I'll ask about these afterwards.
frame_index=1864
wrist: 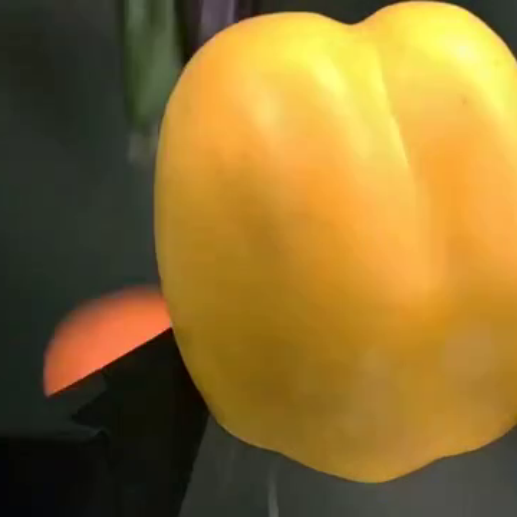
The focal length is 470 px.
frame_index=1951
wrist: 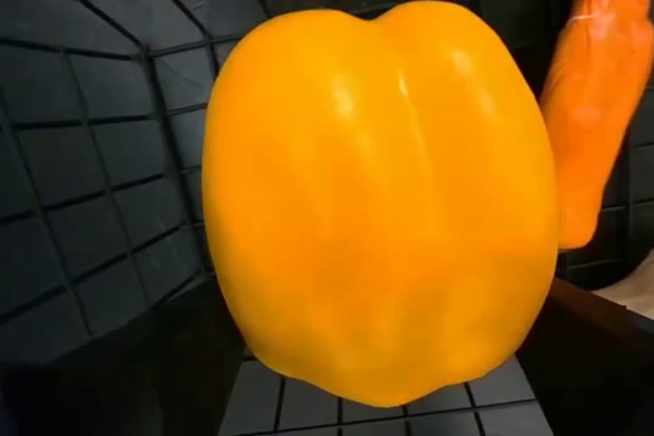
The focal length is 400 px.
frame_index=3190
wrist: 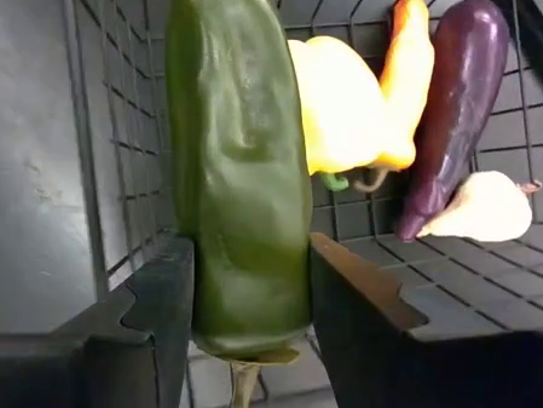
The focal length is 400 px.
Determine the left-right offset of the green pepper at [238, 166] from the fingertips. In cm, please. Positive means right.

-0.6

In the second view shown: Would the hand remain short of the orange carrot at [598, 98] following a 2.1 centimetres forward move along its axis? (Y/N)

Y

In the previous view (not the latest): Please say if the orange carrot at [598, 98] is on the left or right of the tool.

right

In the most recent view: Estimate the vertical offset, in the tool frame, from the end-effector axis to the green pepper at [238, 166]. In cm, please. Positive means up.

+2.6

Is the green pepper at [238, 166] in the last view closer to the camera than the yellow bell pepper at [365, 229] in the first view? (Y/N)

N

